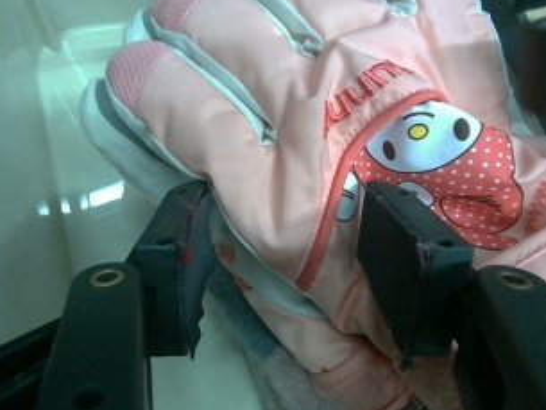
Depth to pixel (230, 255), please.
11 centimeters
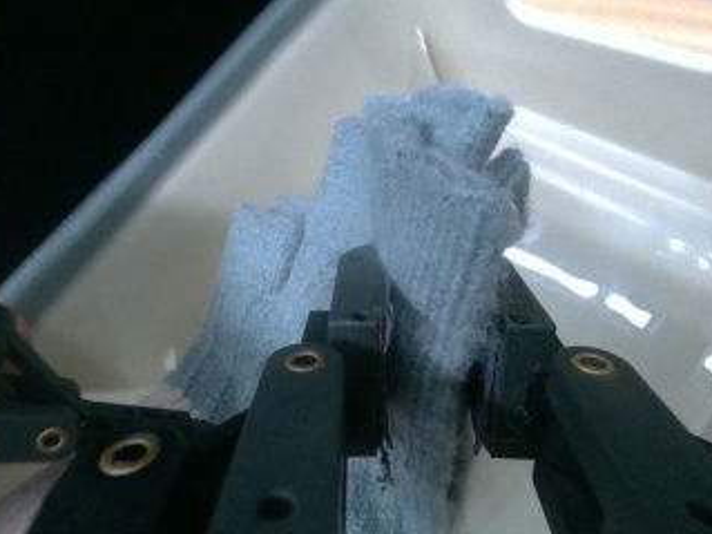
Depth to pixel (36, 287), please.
17 centimeters
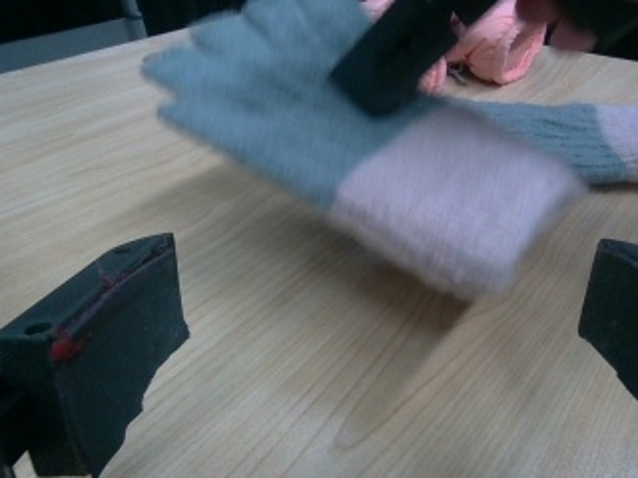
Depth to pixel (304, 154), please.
14 centimeters
